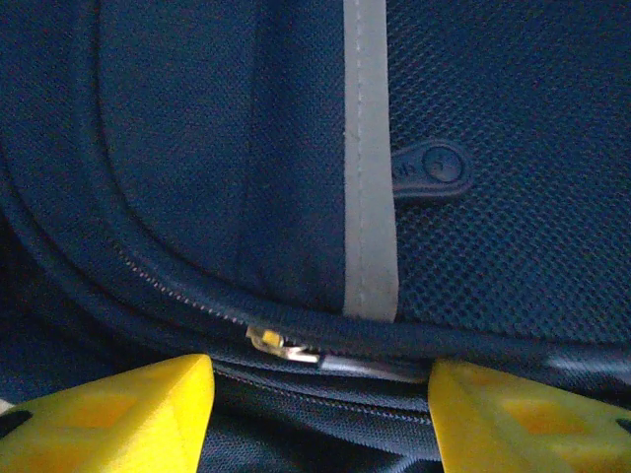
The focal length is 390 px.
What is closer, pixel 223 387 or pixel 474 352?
pixel 474 352

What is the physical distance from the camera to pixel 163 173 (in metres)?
0.090

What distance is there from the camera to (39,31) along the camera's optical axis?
103mm

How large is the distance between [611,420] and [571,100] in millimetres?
81

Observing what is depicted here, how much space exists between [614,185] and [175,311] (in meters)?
0.114

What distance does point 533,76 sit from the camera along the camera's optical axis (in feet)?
0.338

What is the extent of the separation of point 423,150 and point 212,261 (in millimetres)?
55

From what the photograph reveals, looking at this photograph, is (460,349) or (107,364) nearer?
(460,349)

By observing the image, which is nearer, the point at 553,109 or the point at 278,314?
the point at 278,314

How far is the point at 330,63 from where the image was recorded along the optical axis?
0.095m

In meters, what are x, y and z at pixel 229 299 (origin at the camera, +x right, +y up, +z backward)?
(-0.018, -0.013, -0.079)

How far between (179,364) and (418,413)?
0.060 meters

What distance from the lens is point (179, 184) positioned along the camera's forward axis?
0.294 feet

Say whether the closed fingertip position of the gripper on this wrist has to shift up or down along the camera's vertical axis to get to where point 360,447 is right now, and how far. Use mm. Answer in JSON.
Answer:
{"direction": "down", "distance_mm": 25}

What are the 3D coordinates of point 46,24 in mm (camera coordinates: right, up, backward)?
(-74, 58, -104)

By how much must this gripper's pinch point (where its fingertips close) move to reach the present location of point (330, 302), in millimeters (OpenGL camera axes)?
(2, 20, 10)

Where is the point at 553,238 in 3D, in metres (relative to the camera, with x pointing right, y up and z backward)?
(0.057, -0.001, -0.090)

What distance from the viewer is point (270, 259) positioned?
0.086 metres

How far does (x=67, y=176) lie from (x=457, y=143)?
0.320ft

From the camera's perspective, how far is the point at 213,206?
8.9 centimetres

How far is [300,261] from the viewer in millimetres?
85

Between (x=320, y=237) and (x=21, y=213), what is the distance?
7.5 centimetres

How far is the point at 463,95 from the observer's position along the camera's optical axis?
0.099 meters

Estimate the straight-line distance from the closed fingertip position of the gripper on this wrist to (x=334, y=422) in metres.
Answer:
0.021

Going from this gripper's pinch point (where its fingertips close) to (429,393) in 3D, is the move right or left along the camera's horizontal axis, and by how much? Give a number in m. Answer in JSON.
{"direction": "right", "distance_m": 0.027}
